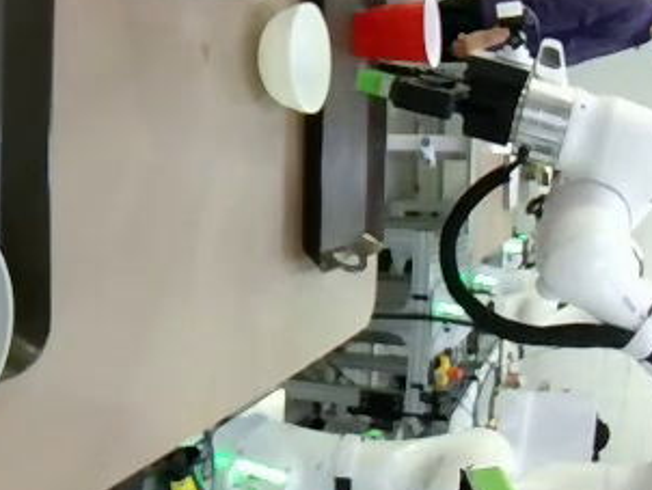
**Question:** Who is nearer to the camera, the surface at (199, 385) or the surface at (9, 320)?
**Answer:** That would be the surface at (9, 320).

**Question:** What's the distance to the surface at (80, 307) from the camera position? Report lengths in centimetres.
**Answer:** The surface at (80, 307) sits about 53.8 centimetres away.

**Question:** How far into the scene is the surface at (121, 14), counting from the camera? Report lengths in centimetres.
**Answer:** It's 55.2 centimetres away.

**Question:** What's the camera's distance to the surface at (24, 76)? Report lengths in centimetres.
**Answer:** I'd say 43.9 centimetres.

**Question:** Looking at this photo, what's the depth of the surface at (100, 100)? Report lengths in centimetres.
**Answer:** 54.0 centimetres, roughly.

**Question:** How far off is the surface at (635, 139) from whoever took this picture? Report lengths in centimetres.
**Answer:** 66.3 centimetres or so.

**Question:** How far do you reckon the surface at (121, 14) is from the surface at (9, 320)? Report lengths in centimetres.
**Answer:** Best guess: 26.6 centimetres.

